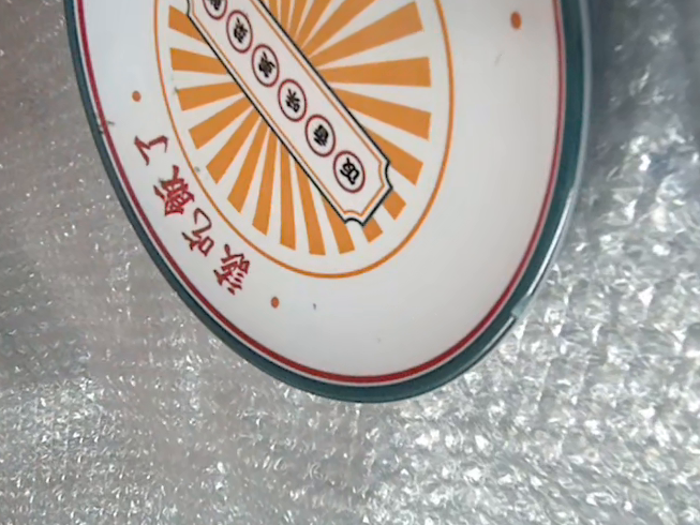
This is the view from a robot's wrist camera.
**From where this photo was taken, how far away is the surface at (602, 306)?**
The photo places the surface at (602, 306) at a depth of 17.6 cm.

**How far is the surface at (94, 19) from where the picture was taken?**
The surface at (94, 19) is at a depth of 24.9 cm.

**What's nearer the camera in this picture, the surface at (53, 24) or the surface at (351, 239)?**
Checking the surface at (53, 24) against the surface at (351, 239), the one with less depth is the surface at (351, 239).

